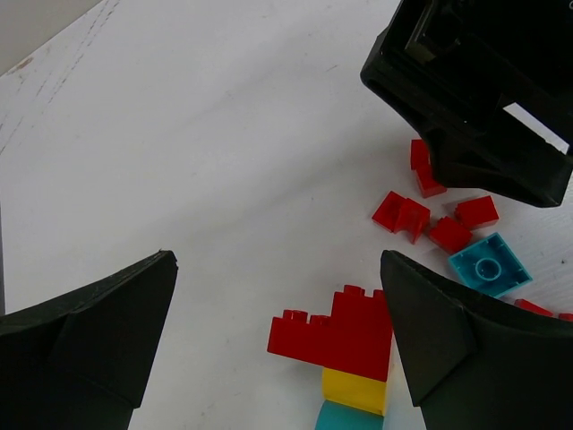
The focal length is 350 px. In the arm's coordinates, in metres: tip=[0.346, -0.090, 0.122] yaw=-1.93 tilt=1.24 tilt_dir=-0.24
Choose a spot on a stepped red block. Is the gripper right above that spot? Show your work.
Stepped red block: at (349, 340)
Going straight down, the gripper lands at: (335, 289)
Offset right in the picture ≈ 0.020 m
Offset up in the picture ≈ -0.034 m
Picture right, in the arm's axes = (cos(yaw), sin(yaw)) = (cos(-1.93), sin(-1.93)) = (-0.352, -0.936)
Picture up, in the arm's axes = (-sin(yaw), cos(yaw)) = (0.936, -0.352)
Move = offset right × picture right + offset up × picture up = 0.020 × (-0.352, -0.936) + (-0.034) × (0.936, -0.352) = (-0.039, -0.007) m
Goal = tip + move = (0.346, -0.090) + (-0.039, -0.007) = (0.307, -0.097) m
Distance to move = √((-0.039)² + (-0.007)²) = 0.040 m
Lined up (within 0.02 m)? 0.040 ≥ 0.02, so no
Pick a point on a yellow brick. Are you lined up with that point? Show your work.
Yellow brick: at (363, 393)
Going straight down, the gripper lands at: (335, 289)
Offset right in the picture ≈ 0.024 m
Offset up in the picture ≈ -0.059 m
Picture right, in the arm's axes = (cos(yaw), sin(yaw)) = (cos(-1.93), sin(-1.93)) = (-0.352, -0.936)
Picture up, in the arm's axes = (-sin(yaw), cos(yaw)) = (0.936, -0.352)
Move = offset right × picture right + offset up × picture up = 0.024 × (-0.352, -0.936) + (-0.059) × (0.936, -0.352) = (-0.064, -0.002) m
Goal = tip + move = (0.346, -0.090) + (-0.064, -0.002) = (0.282, -0.092) m
Distance to move = √((-0.064)² + (-0.002)²) = 0.064 m
Lined up (within 0.02 m)? 0.064 ≥ 0.02, so no
